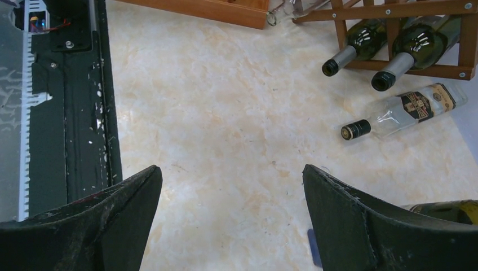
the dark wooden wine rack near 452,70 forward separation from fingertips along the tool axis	9.8 inches
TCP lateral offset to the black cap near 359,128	Right by 8.9 inches
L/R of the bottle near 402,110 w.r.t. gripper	Right
